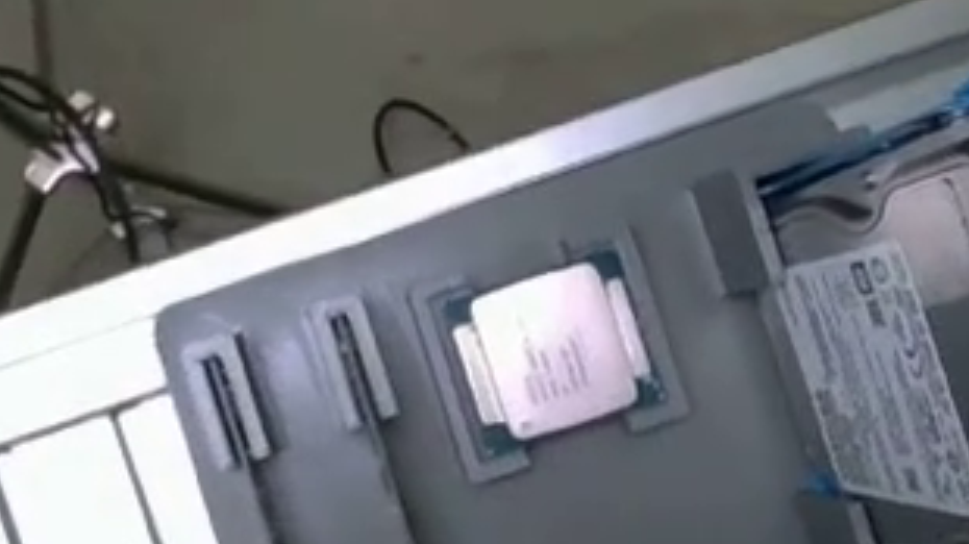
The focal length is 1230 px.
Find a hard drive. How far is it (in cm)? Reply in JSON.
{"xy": [961, 386], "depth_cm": 24.8}
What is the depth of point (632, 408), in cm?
34.0
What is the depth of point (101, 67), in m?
1.22
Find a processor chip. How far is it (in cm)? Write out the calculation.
Pixel: (551, 351)
Edge pixels: (465, 380), (635, 326)
Size in pixels = sqrt((635 - 465)^2 + (380 - 326)^2) = 178 px
Real size: about 4.9 cm
Distance = focal length * real size / size in pixels = 1230 * 4.9 / 178 = 33.9 cm
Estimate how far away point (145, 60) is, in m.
1.22
